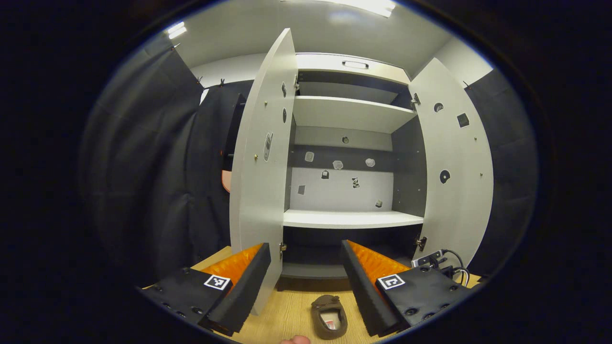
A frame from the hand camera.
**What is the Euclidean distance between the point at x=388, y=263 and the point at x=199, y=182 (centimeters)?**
97.6 centimeters

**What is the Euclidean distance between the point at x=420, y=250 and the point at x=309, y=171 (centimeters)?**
61.1 centimeters

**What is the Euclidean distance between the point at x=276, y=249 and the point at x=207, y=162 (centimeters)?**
78.3 centimeters

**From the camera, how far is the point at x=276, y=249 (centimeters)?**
32.2 centimeters

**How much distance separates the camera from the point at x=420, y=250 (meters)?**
0.347 meters

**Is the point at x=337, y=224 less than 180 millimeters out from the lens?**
no

